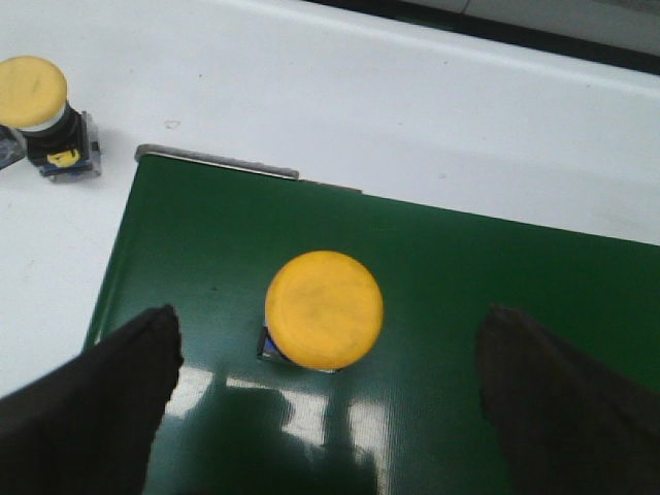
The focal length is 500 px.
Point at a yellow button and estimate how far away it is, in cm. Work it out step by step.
Position in the image: (324, 299)
Edges: (265, 310), (383, 310)
Size in pixels = 383 - 265 = 118 px
Actual size ≈ 3.7 cm
Distance from the camera = focal length · actual size / size in pixels = 500 · 3.7 / 118 = 15.7 cm
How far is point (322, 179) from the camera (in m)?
0.325
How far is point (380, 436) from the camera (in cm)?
21.9
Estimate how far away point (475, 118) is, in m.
0.354
